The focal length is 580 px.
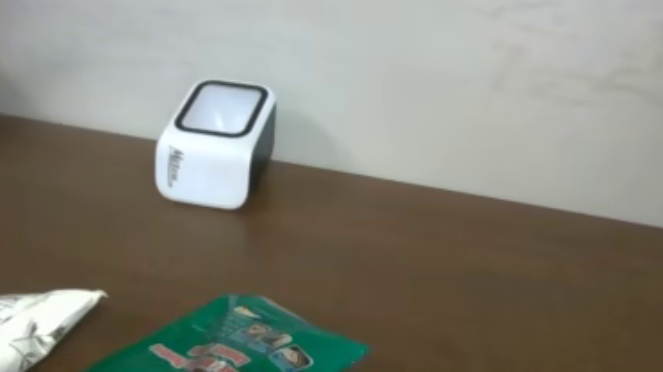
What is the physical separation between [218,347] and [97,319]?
130mm

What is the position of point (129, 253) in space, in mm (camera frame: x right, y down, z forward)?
(-164, 55, 469)

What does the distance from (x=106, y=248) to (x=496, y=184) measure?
0.392 m

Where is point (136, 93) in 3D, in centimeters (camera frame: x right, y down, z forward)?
(-22.6, -10.6, 68.6)

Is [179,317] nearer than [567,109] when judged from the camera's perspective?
Yes

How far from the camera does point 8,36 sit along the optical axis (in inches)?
27.58

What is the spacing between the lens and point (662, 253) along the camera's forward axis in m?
0.541

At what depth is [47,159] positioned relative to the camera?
62.4cm

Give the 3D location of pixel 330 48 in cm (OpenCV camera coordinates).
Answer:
(-0.1, -14.0, 60.7)

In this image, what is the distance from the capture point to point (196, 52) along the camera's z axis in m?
0.647

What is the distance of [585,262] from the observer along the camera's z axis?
514mm

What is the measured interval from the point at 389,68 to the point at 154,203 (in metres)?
0.269

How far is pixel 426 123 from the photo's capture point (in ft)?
2.007

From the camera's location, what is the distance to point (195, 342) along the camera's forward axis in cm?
34.9

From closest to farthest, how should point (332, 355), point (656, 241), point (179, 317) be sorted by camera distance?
point (332, 355) < point (179, 317) < point (656, 241)

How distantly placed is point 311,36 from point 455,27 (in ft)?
0.479

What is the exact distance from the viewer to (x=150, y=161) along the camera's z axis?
2.103ft

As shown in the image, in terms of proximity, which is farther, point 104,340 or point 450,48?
point 450,48

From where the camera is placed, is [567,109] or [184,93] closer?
[567,109]

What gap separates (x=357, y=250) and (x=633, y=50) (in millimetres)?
313

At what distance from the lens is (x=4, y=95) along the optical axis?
73.3 cm

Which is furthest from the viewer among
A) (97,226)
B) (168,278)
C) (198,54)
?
(198,54)

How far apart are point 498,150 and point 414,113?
0.095 meters
